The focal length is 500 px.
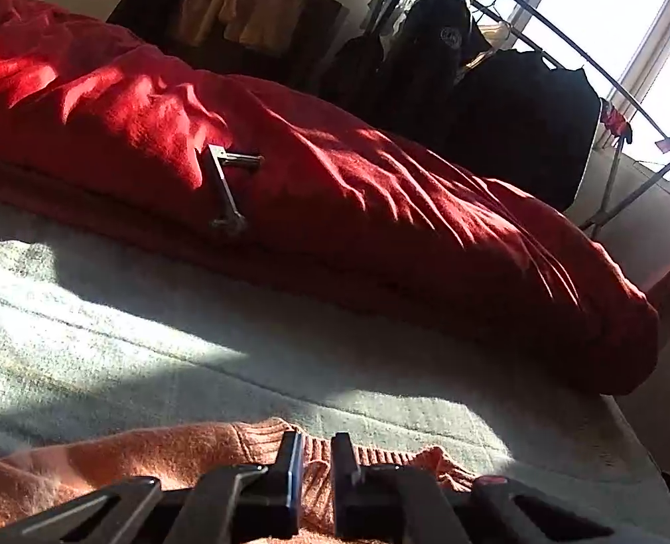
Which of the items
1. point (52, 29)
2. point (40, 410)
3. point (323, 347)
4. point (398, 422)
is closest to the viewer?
point (40, 410)

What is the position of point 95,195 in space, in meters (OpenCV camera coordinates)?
(-0.236, -0.081, 0.447)

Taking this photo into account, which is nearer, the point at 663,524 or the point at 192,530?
the point at 192,530

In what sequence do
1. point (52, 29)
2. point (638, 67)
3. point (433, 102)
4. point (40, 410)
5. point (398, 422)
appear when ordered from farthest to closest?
point (638, 67) > point (433, 102) > point (52, 29) > point (398, 422) > point (40, 410)

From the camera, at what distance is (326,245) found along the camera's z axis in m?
0.527

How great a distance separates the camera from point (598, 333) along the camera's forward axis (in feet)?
2.224

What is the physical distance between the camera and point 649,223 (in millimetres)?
1913

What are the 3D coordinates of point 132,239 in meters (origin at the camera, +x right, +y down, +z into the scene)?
(-0.191, -0.034, 0.442)

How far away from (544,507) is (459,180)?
30.79 inches

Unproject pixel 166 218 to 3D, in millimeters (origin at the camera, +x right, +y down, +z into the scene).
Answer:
(-168, -56, 475)

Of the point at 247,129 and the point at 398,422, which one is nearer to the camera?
the point at 398,422

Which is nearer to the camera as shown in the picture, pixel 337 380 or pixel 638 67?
pixel 337 380

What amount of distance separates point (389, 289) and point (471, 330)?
0.138m

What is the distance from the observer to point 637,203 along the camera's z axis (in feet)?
6.563

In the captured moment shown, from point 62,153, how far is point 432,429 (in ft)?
1.444

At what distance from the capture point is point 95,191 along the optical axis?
0.446 m

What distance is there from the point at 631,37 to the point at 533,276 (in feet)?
8.156

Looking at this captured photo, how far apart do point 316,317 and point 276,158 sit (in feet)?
0.667

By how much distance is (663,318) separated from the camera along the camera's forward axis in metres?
1.657

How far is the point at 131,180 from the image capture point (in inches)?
17.77

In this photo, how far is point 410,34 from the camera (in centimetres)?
124.9

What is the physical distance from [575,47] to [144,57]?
1.499 meters

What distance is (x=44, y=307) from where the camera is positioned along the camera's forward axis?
0.320 metres
